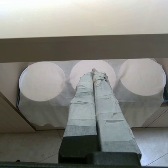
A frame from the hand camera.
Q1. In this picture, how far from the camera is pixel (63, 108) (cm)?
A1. around 77 cm

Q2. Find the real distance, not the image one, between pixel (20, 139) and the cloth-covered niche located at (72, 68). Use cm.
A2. around 69 cm

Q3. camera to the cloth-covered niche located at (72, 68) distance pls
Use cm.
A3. around 84 cm

